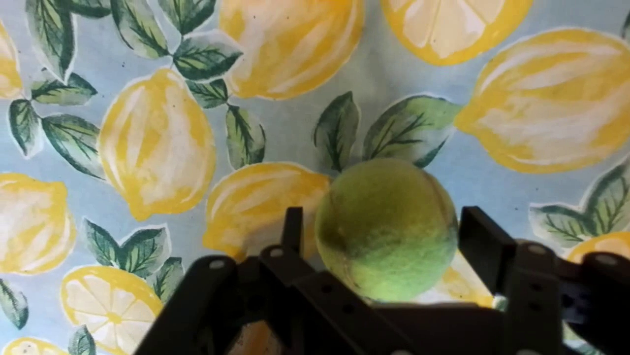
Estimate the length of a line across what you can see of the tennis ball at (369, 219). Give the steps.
Actual span ≈ 5.8 cm
Edges: (326, 192), (447, 267)
Span in pixels = √((447 − 326)² + (267 − 192)²) = 142 px
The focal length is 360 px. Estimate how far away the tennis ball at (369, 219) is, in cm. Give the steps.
Distance = focal length × actual span / span in pixels = 360 × 5.8 / 142 = 14.7 cm
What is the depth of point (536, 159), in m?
0.186
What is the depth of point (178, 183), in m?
0.217
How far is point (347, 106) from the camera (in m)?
0.188
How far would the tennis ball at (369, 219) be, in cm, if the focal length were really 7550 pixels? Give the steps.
Distance = focal length × actual span / span in pixels = 7550 × 5.8 / 142 = 308.4 cm
